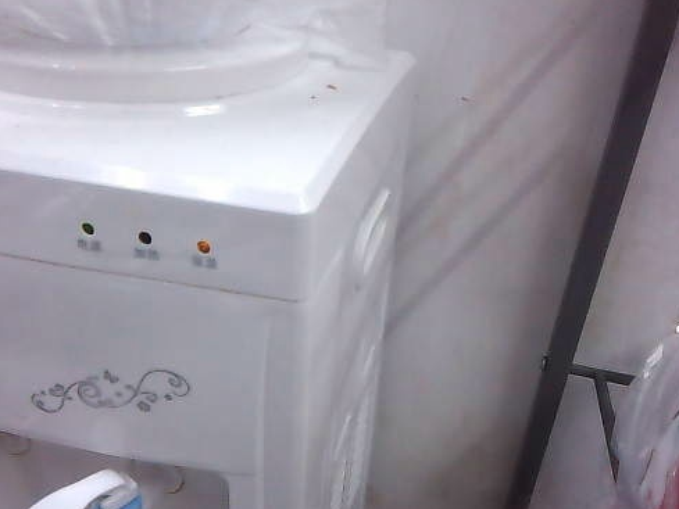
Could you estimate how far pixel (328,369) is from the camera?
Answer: 32 cm
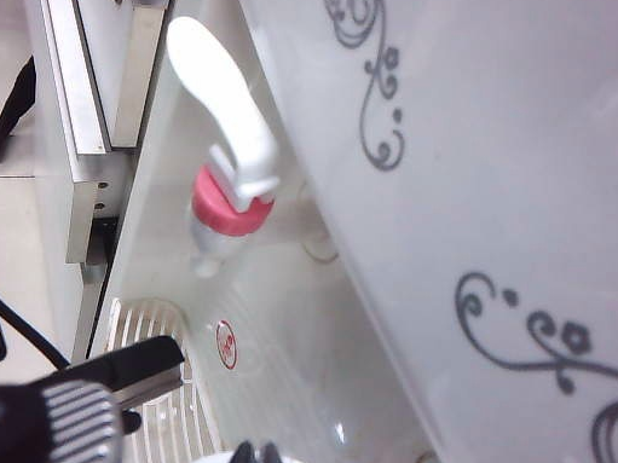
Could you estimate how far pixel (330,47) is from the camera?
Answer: 10 cm
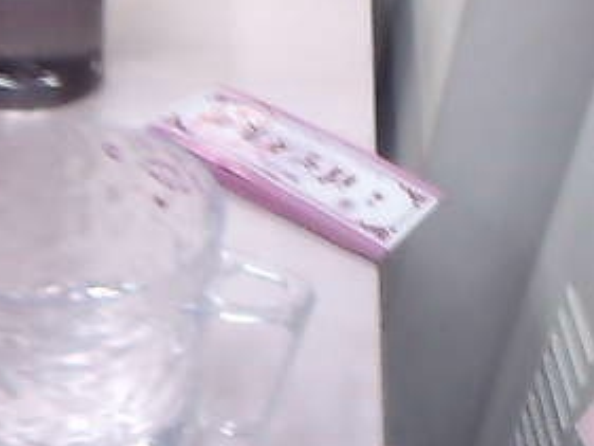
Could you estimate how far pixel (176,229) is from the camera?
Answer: 30 cm
